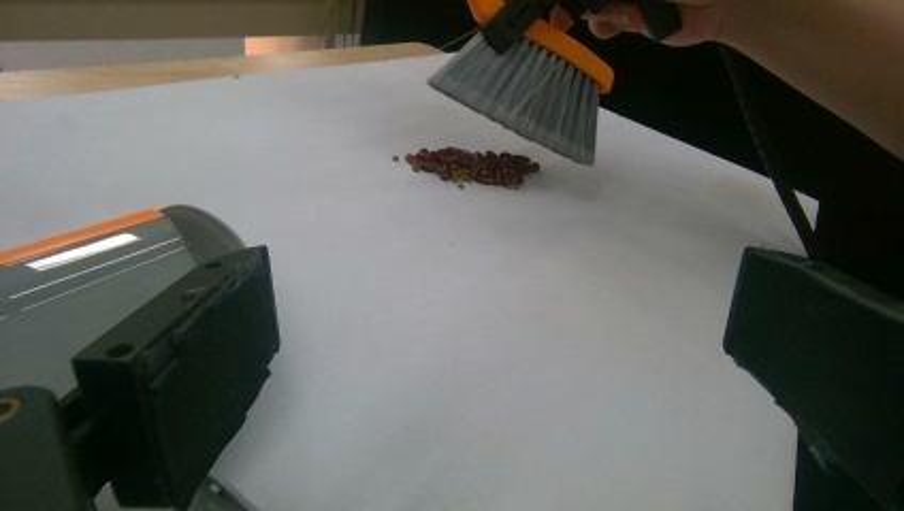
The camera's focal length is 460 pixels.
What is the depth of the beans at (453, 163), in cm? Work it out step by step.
Physical size ≈ 11.6 cm
Edge pixels: (405, 158), (535, 173)
Size in pixels = √((535 − 405)² + (173 − 158)²) = 131 px
Distance = focal length × physical size / size in pixels = 460 × 11.6 / 131 = 40.7 cm
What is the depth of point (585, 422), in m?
0.21
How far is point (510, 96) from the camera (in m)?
0.33
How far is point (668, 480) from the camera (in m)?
0.20
